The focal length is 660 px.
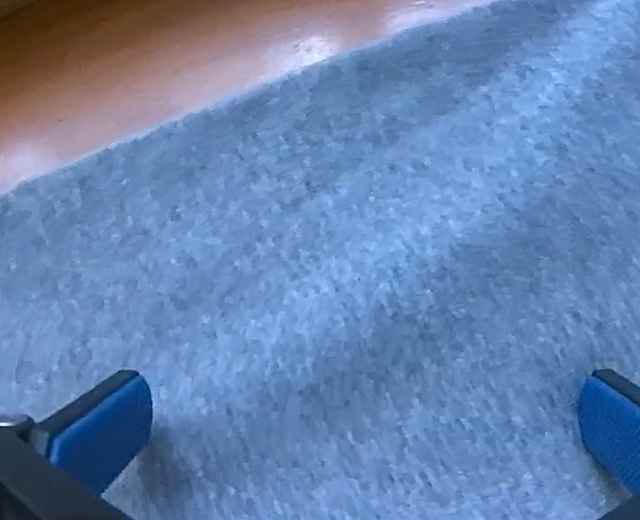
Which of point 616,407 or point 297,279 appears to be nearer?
point 616,407

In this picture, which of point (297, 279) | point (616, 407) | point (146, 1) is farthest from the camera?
point (146, 1)

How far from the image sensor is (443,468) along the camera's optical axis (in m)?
0.14

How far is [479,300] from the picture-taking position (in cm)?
15.5

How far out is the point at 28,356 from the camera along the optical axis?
0.552 feet

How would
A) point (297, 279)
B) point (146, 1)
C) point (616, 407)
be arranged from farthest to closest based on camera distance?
point (146, 1) → point (297, 279) → point (616, 407)

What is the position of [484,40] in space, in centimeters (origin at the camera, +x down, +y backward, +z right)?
(-6.2, -17.8, 4.6)

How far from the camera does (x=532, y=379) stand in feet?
0.48

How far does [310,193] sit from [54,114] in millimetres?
101

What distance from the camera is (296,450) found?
0.15 m

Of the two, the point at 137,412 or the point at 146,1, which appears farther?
the point at 146,1

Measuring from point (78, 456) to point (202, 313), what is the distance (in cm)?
6.4

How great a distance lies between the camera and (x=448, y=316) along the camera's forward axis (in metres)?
0.15

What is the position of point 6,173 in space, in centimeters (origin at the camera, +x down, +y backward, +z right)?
(-2.7, -20.4, -10.6)

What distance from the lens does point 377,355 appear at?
15.4 centimetres

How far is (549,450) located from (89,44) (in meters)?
0.20

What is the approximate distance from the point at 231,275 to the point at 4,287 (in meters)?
0.07

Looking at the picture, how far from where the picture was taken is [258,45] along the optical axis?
0.20 meters

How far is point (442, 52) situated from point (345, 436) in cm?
10.8

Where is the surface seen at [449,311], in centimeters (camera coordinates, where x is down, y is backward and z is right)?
(1.2, -15.5, 3.0)

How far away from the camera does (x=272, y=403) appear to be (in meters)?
0.15
